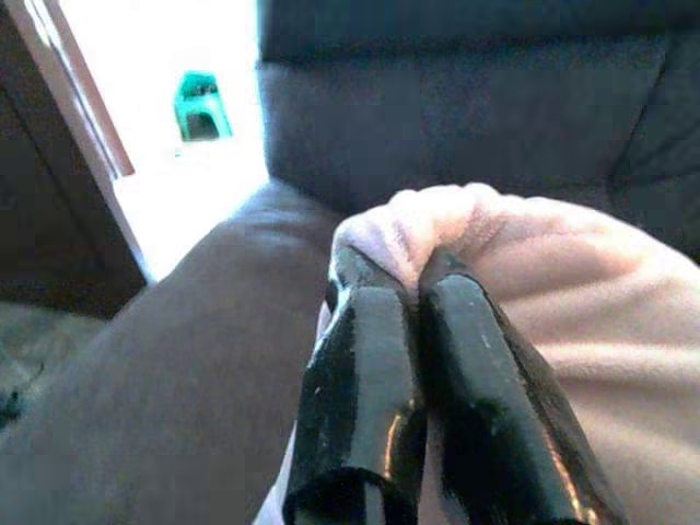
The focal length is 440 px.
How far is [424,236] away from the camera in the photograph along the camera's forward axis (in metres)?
0.092

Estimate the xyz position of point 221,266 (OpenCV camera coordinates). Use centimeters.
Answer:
(-14.5, 1.1, 50.7)

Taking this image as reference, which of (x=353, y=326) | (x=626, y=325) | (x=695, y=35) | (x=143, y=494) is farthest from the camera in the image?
(x=695, y=35)

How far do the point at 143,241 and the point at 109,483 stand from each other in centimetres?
93.5

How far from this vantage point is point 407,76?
1.926ft

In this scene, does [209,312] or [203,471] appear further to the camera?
[209,312]

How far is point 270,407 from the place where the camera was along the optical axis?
38.5 cm

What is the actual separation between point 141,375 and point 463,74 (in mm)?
509

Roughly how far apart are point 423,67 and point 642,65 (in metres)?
0.265

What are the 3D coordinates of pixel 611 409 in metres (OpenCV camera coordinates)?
(0.053, 0.030, 0.087)

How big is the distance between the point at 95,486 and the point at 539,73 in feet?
2.050

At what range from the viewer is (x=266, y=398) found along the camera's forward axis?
388mm

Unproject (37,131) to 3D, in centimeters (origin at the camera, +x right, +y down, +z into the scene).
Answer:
(-68.5, -27.7, 97.6)

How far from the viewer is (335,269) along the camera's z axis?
87mm

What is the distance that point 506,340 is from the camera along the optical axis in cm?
6.2

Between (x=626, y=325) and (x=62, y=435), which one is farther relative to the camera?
(x=62, y=435)

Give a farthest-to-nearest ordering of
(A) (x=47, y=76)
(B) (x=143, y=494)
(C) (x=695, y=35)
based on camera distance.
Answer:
(A) (x=47, y=76), (C) (x=695, y=35), (B) (x=143, y=494)

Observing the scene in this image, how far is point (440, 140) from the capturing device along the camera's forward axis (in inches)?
23.10

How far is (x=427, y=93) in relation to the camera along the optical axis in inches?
22.93

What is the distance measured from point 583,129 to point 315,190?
0.365m

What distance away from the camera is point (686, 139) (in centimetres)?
55.0

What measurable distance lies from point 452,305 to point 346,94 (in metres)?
0.586

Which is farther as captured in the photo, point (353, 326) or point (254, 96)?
point (254, 96)
